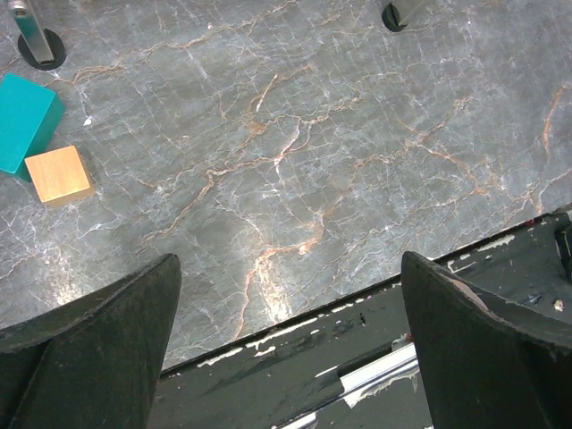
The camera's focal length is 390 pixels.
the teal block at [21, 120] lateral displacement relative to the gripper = Left: 14.1 cm.
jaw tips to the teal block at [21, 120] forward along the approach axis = 8.7 cm.
